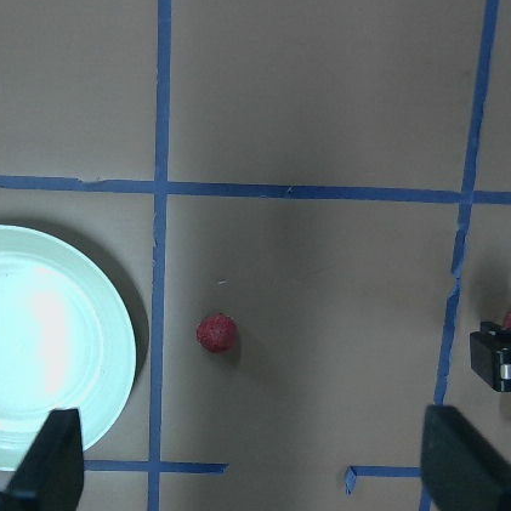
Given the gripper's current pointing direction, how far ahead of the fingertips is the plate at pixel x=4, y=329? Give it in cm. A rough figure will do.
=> Around 28cm.
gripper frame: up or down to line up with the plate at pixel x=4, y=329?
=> Down.
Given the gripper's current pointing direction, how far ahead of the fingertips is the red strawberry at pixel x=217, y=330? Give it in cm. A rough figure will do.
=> Around 27cm.
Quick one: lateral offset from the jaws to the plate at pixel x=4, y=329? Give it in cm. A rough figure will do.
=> Left by 18cm.
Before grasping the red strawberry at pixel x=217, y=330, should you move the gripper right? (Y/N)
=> N.
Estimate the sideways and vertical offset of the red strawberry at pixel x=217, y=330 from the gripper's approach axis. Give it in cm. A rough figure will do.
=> Left by 1cm; down by 5cm.
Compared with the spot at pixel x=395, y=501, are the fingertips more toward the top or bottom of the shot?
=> Top.
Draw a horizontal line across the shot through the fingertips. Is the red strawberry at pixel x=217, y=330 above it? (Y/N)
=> Y.
